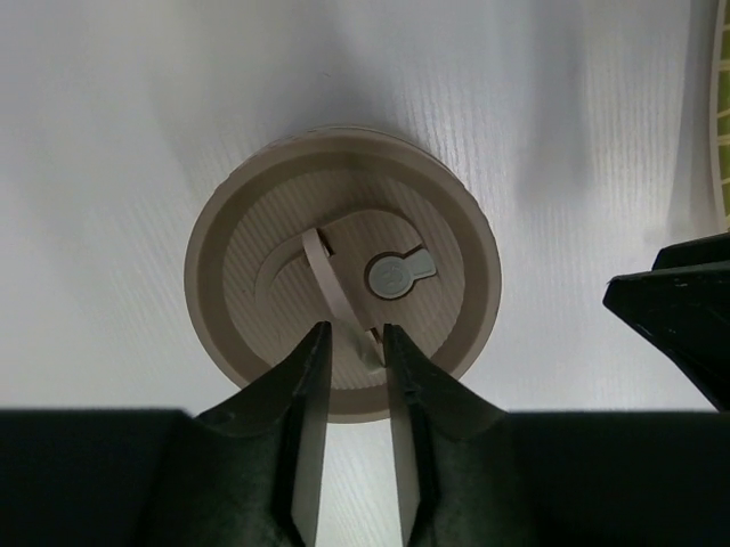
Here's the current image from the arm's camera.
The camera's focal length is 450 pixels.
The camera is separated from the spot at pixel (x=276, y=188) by 14.8 centimeters.
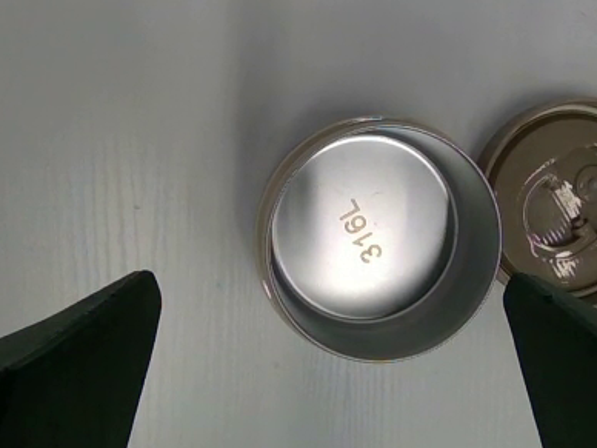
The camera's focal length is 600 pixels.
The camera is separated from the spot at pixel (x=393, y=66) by 30.8 centimeters.
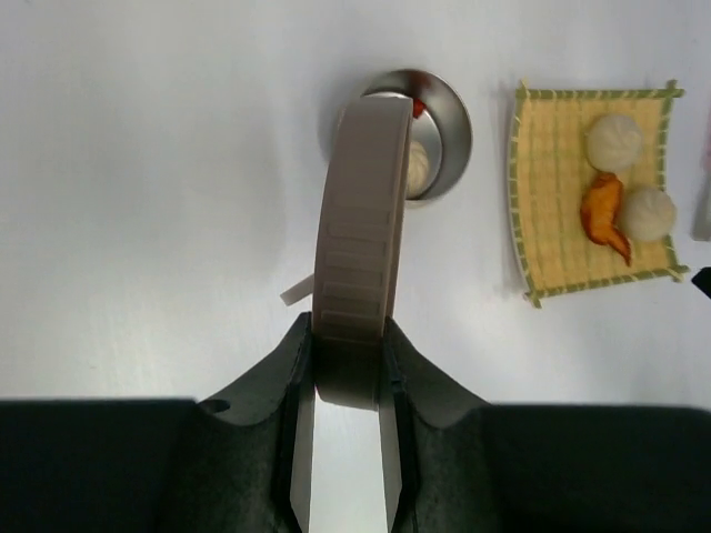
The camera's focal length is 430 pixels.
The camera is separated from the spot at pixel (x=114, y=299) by 33.9 centimeters.
